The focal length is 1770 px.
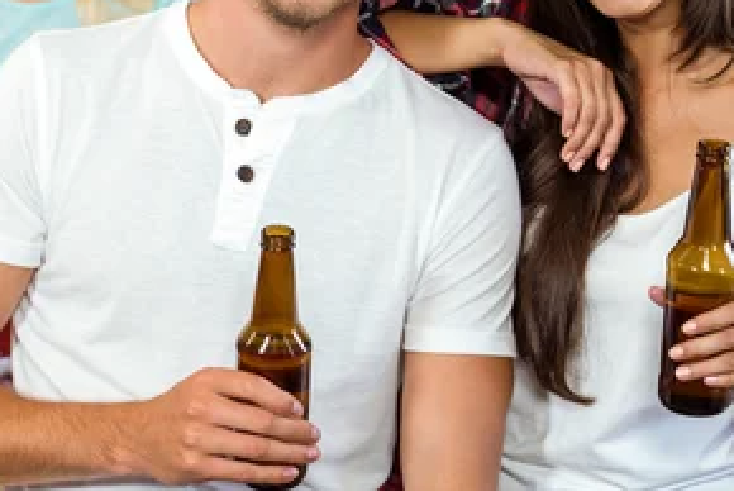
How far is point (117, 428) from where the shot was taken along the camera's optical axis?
62.4 inches

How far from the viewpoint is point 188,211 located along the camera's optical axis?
5.48ft

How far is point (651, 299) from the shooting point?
1.69 meters

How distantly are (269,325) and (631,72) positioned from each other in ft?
1.88

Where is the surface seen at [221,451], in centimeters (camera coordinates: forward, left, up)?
(146, 12, -17)

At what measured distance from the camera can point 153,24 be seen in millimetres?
1782

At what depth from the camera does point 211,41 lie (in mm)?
1748

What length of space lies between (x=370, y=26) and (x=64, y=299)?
443 millimetres

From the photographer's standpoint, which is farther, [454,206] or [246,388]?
[454,206]

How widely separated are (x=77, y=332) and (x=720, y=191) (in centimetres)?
61

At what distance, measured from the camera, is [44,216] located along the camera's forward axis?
1687 millimetres

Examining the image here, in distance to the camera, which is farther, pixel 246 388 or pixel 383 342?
pixel 383 342

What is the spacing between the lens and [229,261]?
5.45ft

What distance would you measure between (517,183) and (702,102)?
202mm

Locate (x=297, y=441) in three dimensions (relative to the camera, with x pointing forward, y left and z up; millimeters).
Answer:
(1451, 57, -160)

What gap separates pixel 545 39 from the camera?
182cm

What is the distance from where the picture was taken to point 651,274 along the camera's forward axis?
173 centimetres

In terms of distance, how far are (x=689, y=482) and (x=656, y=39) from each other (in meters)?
0.45

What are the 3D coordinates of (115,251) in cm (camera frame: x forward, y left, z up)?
(166, 24, -1)

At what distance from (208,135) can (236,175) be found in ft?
0.17
